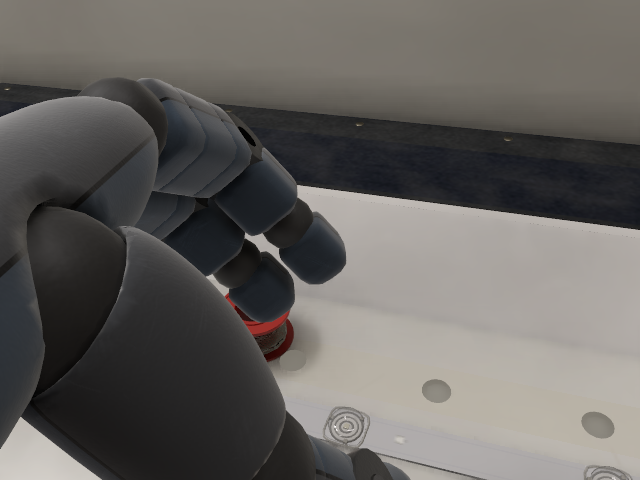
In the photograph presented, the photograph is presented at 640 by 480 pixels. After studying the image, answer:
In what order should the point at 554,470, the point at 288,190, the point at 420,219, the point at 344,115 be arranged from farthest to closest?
the point at 344,115 → the point at 420,219 → the point at 554,470 → the point at 288,190

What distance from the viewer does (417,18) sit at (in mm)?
538

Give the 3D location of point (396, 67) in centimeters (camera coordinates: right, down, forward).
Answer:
(7.2, -16.3, 57.2)

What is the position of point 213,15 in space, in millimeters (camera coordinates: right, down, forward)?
(-104, -220, 596)

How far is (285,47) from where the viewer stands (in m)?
0.59

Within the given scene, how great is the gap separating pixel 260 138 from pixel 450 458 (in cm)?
38.3

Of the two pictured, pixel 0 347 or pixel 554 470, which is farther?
pixel 554 470

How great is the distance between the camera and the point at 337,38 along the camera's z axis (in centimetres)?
57.2

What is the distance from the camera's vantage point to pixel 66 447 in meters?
0.07

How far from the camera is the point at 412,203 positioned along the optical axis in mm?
345

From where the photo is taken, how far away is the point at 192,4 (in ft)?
1.95

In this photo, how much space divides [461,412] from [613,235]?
126 millimetres

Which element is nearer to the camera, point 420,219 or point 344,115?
point 420,219

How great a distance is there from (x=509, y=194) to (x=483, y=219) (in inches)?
6.40

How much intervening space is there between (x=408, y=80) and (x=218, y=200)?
459 millimetres

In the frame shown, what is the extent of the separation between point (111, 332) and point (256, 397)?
22mm

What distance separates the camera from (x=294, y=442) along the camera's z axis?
0.09m

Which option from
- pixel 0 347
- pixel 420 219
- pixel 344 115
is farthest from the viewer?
pixel 344 115

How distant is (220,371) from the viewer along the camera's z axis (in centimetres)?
7.6

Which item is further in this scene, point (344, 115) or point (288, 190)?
point (344, 115)

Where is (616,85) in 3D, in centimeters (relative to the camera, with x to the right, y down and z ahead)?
(25.5, -13.3, 52.3)

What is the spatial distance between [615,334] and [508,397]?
0.07 meters

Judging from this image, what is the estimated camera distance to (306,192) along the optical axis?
35.9 centimetres
